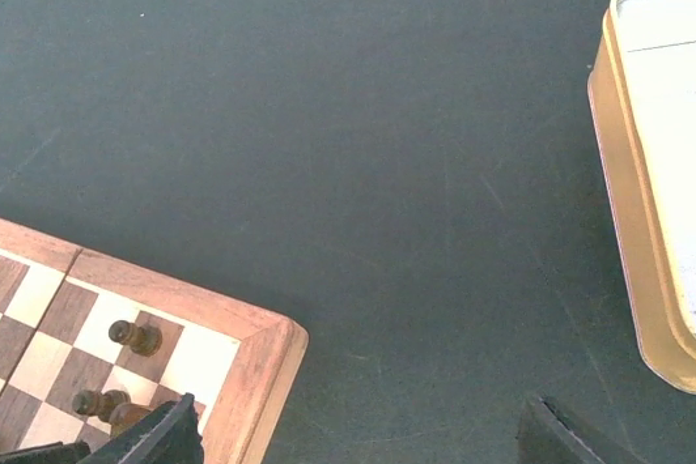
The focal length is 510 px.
The gripper's remaining advance to be level with the board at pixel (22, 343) is 156 millimetres.
The TCP must translate sideways to align with the dark pawn at pixel (141, 339), by 104 millimetres left.
Lining my fingers up with the board takes a sideways move of 184 millimetres left.
To be level with the dark pawn at pixel (141, 339), the gripper must still advance 131 millimetres.
